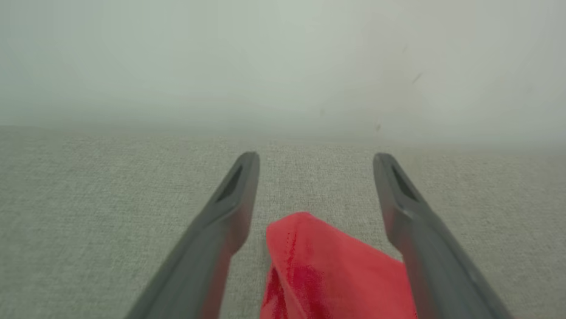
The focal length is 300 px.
Pixel (452, 293) has a depth from the camera of 59 millimetres.
In this image, pixel (316, 107) is behind pixel (461, 182) by roughly 191 millimetres.
From the look of it, pixel (357, 184) is 207 millimetres from the camera.
The depth of pixel (237, 53) is 358 millimetres.
Along the camera's viewing axis, pixel (278, 159) is 219 millimetres out.
